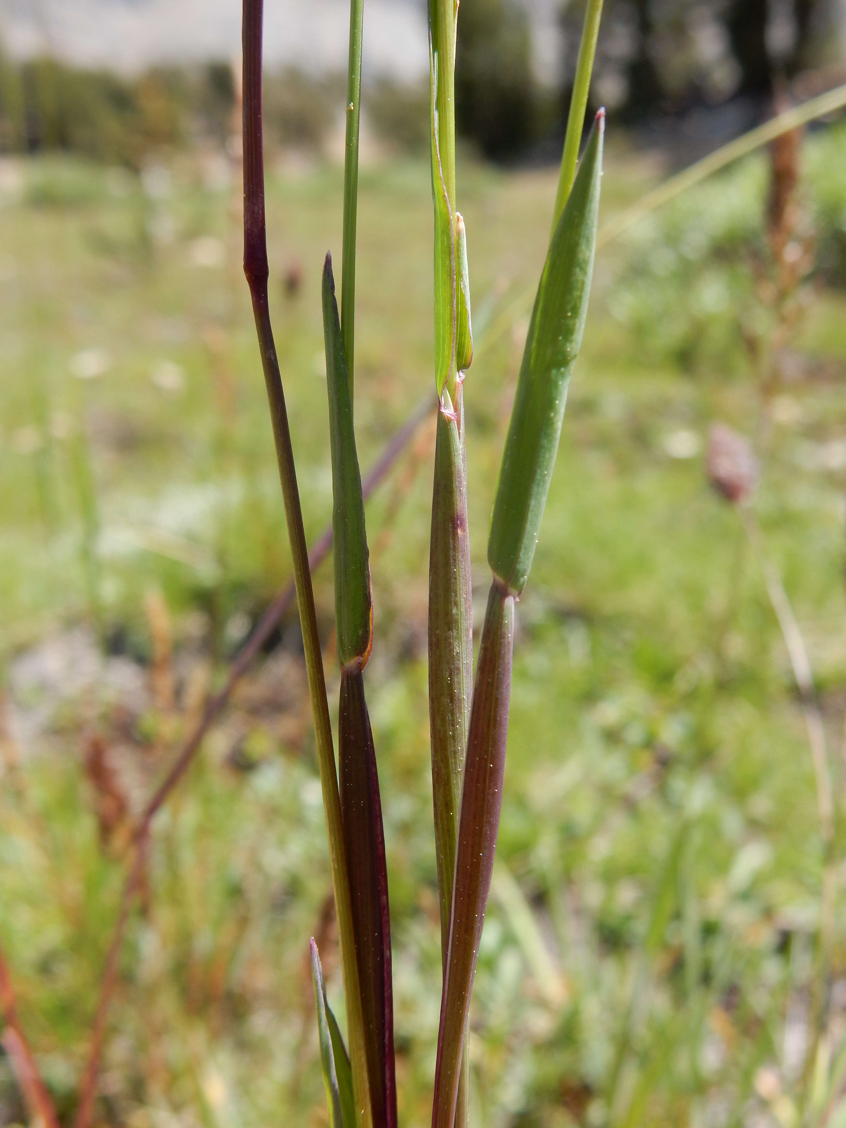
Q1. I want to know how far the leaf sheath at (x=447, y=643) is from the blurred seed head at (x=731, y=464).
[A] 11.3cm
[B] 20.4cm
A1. [B]

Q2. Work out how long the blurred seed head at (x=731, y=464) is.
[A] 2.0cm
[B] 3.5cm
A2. [A]

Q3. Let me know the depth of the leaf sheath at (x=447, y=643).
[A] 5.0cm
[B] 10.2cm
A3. [B]

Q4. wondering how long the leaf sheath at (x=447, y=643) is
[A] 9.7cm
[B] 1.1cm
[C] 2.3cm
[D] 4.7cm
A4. [D]

